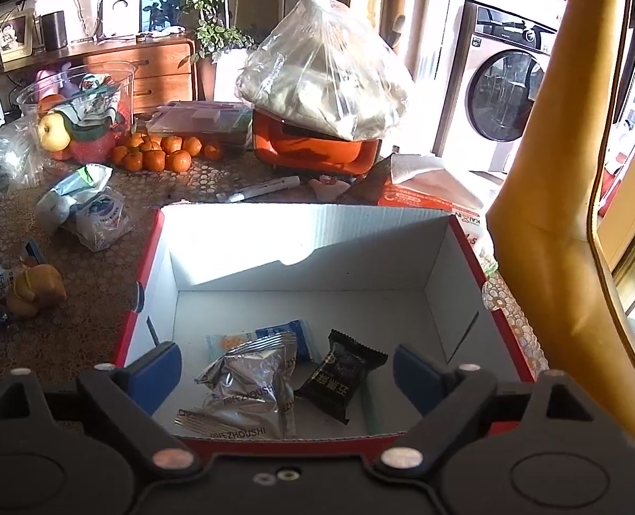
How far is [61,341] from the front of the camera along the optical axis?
32.8 centimetres

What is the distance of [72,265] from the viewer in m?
0.408

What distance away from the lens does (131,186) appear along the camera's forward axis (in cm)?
54.2

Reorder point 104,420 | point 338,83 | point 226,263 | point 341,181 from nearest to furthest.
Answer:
1. point 104,420
2. point 226,263
3. point 338,83
4. point 341,181

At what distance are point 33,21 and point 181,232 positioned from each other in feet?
6.745

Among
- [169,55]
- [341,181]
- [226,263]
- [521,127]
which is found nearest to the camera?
[226,263]

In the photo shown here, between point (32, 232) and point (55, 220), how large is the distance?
3.34 inches

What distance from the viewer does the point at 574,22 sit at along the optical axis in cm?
39.2

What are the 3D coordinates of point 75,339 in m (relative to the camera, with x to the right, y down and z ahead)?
(-0.244, 0.085, 0.333)

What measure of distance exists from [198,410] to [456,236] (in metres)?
0.271

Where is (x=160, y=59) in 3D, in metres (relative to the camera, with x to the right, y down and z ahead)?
(-0.683, -0.884, 1.462)

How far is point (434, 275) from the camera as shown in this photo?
0.402 metres

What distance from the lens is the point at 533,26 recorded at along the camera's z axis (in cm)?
135.6

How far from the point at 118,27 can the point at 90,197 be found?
172.1cm

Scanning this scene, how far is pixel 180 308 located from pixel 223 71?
151.4cm

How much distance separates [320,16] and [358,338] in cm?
38.3

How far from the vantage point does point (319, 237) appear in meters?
0.370

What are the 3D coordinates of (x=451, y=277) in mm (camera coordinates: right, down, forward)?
(130, 19, 361)

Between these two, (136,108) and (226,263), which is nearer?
(226,263)

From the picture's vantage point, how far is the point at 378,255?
39.1 centimetres

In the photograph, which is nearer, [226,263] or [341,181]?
[226,263]

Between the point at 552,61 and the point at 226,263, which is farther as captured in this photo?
the point at 552,61

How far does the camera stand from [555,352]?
0.481 m
